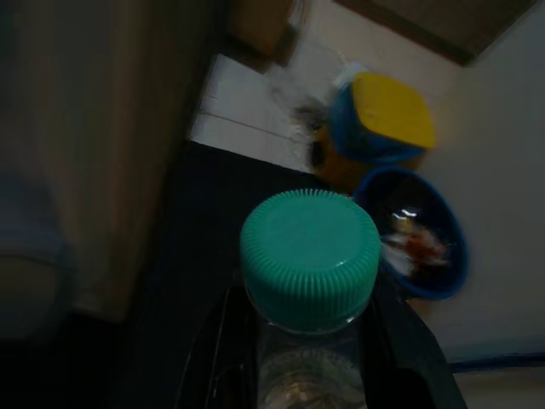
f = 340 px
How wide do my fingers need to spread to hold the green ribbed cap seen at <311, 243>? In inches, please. Probably around 1.1 inches.
